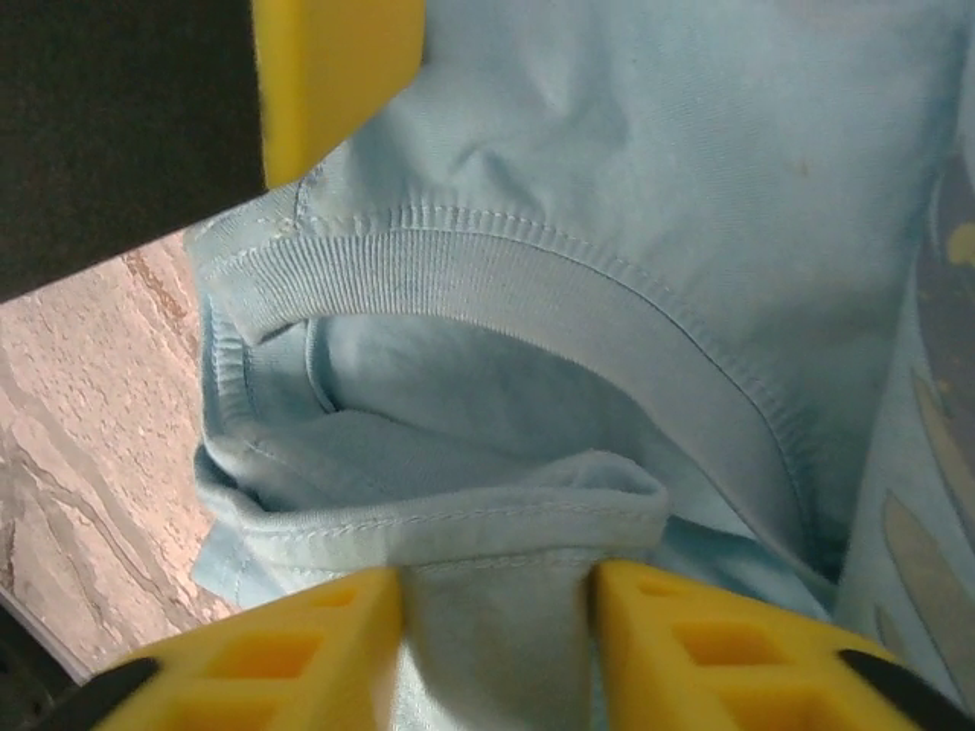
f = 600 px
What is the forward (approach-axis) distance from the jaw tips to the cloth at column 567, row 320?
It's 43 mm.

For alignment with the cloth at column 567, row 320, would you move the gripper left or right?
Looks like right.

